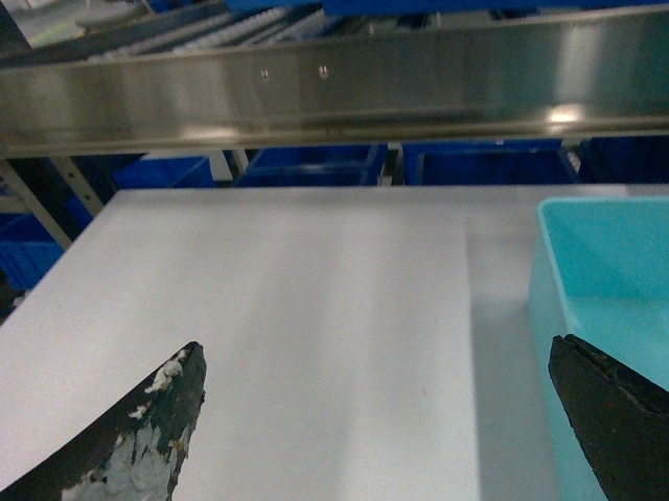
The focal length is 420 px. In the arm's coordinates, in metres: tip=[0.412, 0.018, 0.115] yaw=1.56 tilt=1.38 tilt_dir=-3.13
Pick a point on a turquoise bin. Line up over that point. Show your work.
Turquoise bin: at (604, 300)
Spot straight below the gripper: below the image
Offset right in the image ≈ 0.182 m
Offset up in the image ≈ 0.173 m
Image right, in the arm's axes = (cos(yaw), sin(yaw)) = (cos(1.56), sin(1.56)) = (0.011, 1.000)
Image up, in the arm's axes = (-sin(yaw), cos(yaw)) = (-1.000, 0.011)
Move = offset right × image right + offset up × image up = 0.182 × (0.011, 1.000) + 0.173 × (-1.000, 0.011) = (-0.171, 0.184) m
Goal = tip + move = (0.412, 0.018) + (-0.171, 0.184) = (0.241, 0.202) m
Length of the move = √((-0.171)² + 0.184²) = 0.251 m
Lined up before the move (within 0.02 m)? 0.251 ≥ 0.02, so no
